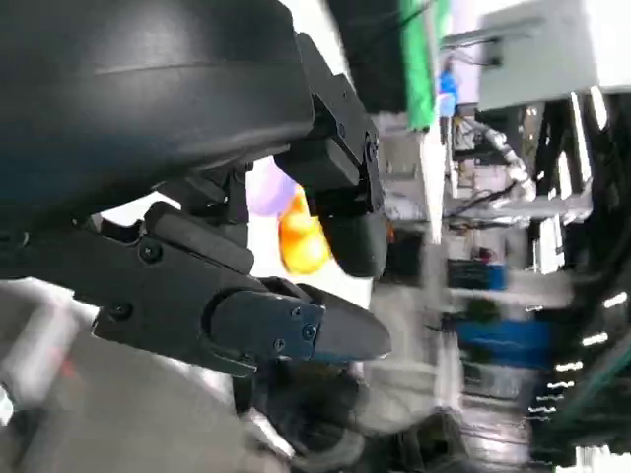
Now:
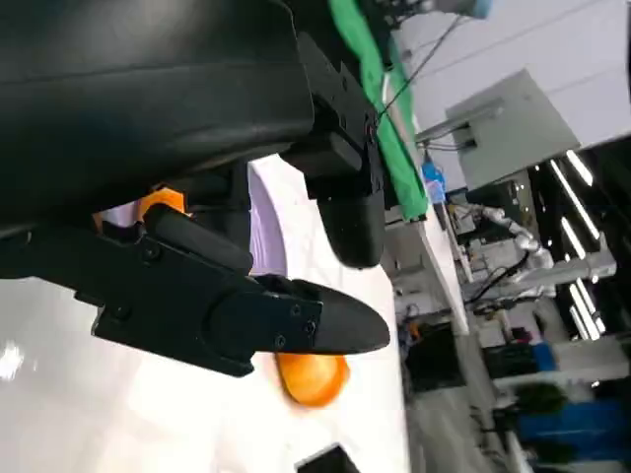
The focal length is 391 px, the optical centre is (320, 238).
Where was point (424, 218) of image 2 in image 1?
[427, 130]
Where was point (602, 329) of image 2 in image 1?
[562, 263]
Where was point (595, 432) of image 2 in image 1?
[521, 345]
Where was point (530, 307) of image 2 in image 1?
[502, 232]
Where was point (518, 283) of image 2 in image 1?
[497, 208]
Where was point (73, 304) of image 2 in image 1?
hidden
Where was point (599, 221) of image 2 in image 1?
[595, 163]
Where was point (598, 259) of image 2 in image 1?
[578, 201]
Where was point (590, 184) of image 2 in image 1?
[601, 126]
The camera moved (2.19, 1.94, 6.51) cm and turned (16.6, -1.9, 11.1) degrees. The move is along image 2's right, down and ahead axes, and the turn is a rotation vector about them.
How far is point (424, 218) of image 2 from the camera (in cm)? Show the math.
Match in image 1: (427, 130)
Lens distortion: small
Corrected for the turn = (427, 130) rotated by (-16.6, 1.9, -11.1) degrees = (425, 226)
Shift in y = 226 - 218 = 8 px, too small to triangulate
Depth by eye ≈ 107.3 cm
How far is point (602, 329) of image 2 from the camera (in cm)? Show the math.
Match in image 1: (562, 263)
Lens distortion: small
Corrected for the turn = (562, 263) rotated by (-16.6, 1.9, -11.1) degrees = (604, 330)
Shift in x = 604 - 602 = 2 px, too small to triangulate
Depth by eye ≈ 401.1 cm
